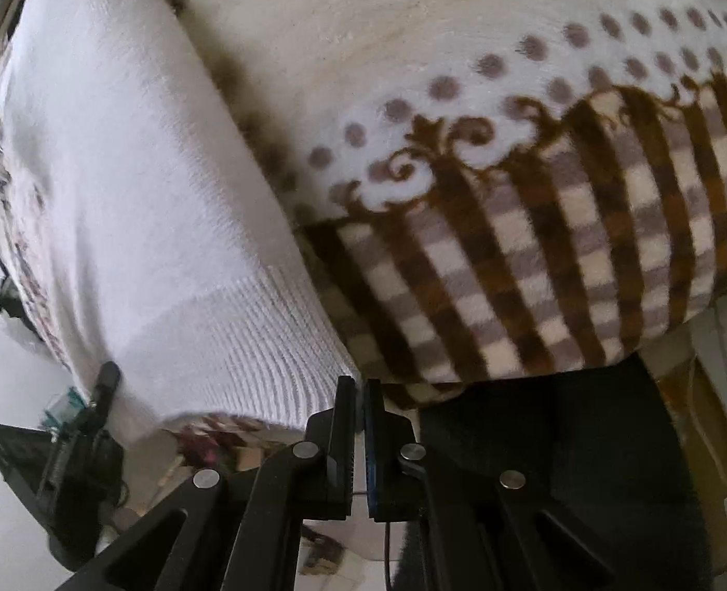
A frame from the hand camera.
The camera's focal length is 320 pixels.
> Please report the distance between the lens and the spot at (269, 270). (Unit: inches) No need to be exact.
approximately 5 in
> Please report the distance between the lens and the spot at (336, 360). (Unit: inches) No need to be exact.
approximately 5 in
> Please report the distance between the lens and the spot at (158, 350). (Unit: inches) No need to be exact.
approximately 6 in
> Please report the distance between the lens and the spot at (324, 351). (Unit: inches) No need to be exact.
approximately 5 in
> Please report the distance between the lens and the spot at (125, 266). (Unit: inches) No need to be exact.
approximately 6 in
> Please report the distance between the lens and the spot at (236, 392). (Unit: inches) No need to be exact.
approximately 6 in
